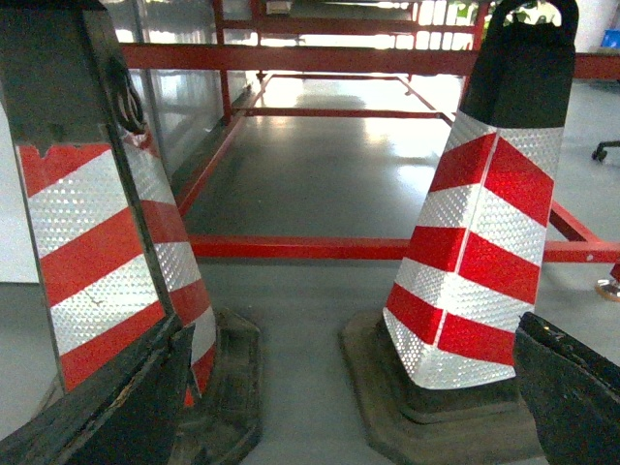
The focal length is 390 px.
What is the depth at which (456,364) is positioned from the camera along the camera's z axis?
610 mm

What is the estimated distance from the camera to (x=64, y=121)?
16.06 inches

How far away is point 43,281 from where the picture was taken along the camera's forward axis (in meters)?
0.47

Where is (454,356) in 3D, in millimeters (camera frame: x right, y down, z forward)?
(210, 178, 604)

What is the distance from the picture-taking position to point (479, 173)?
0.50m

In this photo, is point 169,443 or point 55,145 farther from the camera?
point 55,145

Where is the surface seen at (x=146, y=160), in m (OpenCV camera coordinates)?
(-0.213, -0.101, 0.482)

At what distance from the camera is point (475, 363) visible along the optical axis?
0.61 m

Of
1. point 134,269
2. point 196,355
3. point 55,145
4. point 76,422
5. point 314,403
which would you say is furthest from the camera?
point 314,403

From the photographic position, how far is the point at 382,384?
2.383 feet

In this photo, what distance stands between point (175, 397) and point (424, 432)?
0.66 metres

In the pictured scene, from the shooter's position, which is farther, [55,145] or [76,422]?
[55,145]

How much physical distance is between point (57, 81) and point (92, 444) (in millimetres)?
446

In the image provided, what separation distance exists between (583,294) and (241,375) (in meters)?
0.88

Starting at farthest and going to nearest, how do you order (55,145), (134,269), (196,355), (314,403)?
(314,403)
(196,355)
(134,269)
(55,145)

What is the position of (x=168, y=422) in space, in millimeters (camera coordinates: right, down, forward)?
(-33, 40, 85)

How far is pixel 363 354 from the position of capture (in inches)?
31.16

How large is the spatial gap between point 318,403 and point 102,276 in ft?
1.44

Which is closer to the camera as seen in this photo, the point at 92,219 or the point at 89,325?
the point at 92,219

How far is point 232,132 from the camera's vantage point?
1.78 meters

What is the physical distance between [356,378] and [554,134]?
1.709 ft

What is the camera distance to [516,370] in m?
0.10

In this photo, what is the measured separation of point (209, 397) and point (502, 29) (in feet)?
2.19
